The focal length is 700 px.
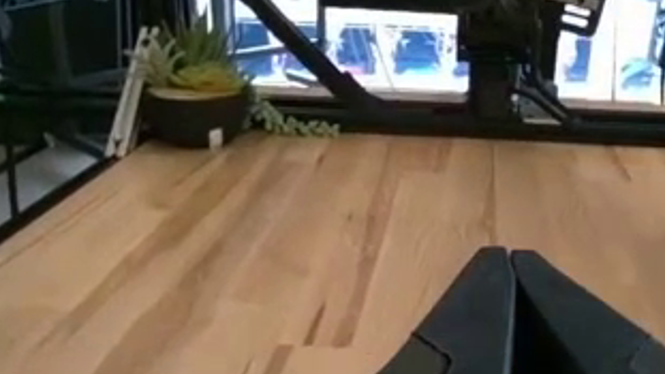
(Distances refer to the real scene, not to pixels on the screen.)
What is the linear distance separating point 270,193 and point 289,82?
256 millimetres

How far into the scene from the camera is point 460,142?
73.7cm

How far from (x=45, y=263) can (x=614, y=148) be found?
54.4cm

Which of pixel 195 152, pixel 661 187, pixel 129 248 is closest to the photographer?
pixel 129 248

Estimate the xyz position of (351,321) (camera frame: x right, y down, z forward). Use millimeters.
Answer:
(14, 82, 431)

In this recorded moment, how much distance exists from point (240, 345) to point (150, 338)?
53 mm

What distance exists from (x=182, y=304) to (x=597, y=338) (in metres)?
0.411

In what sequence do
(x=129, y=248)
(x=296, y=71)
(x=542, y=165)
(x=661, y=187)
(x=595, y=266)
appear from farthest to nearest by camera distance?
1. (x=296, y=71)
2. (x=542, y=165)
3. (x=661, y=187)
4. (x=129, y=248)
5. (x=595, y=266)

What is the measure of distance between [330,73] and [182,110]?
0.158 metres

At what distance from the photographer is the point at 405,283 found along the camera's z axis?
0.471 metres

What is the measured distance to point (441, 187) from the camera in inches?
24.56

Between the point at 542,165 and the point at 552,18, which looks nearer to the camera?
the point at 552,18

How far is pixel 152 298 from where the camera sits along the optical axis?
1.540 ft

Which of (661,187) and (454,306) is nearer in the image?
(454,306)

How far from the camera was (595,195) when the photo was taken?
59.2cm

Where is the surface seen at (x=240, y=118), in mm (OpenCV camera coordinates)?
(-93, -72, 749)

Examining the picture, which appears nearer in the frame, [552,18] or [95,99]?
[552,18]

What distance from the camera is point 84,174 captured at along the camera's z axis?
67.9 centimetres

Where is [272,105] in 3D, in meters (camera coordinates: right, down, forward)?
(-0.065, -0.094, 0.814)

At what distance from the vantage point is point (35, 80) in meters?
0.906

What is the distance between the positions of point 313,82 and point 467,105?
188mm

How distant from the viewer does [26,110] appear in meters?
0.864

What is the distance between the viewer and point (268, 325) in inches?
16.99
